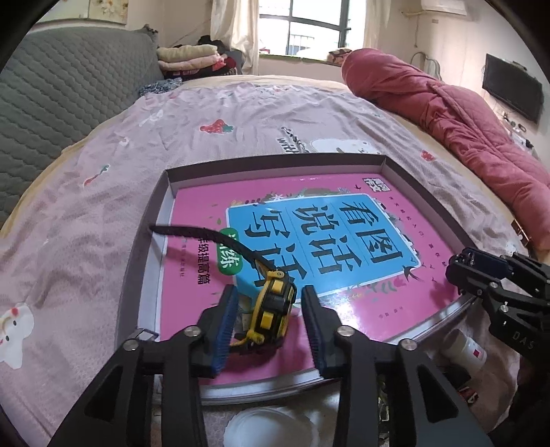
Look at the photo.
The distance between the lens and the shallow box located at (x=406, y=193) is 23.7 cm.
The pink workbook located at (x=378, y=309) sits 13.6 cm from the camera.
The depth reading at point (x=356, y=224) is 19.9 cm.
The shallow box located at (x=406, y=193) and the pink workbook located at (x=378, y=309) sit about 18.1 cm from each other.
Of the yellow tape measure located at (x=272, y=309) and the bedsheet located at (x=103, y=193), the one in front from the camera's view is the yellow tape measure.
